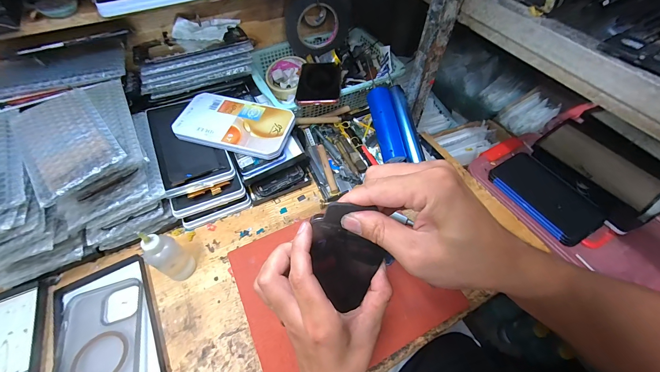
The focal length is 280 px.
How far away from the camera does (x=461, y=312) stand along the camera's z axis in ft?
1.131

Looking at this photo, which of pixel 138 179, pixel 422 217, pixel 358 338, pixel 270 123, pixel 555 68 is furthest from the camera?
pixel 270 123

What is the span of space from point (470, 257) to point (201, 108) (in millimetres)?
433

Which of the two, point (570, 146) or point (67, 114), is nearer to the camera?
point (67, 114)

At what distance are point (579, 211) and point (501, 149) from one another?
160 mm

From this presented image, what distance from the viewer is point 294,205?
43.8cm

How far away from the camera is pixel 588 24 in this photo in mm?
319

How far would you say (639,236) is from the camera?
43.1 centimetres

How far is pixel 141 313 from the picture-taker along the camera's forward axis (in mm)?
329

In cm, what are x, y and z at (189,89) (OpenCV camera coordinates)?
(-23.3, -15.9, 46.4)

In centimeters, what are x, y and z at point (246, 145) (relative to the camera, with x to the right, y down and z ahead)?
(-12.1, -6.0, 40.9)

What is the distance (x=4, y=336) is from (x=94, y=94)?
0.985 feet

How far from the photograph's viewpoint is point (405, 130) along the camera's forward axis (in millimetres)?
470

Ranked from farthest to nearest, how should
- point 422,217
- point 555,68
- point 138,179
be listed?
1. point 138,179
2. point 555,68
3. point 422,217

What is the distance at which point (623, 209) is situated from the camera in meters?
0.408

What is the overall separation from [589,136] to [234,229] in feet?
2.021

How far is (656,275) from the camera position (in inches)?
15.77

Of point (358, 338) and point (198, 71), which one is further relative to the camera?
point (198, 71)

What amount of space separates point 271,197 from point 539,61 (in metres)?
0.388

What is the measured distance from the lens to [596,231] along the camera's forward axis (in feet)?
1.437

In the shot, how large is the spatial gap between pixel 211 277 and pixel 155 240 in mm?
92

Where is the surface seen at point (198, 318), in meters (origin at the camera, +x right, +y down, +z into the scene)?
(-0.160, 0.161, 0.340)
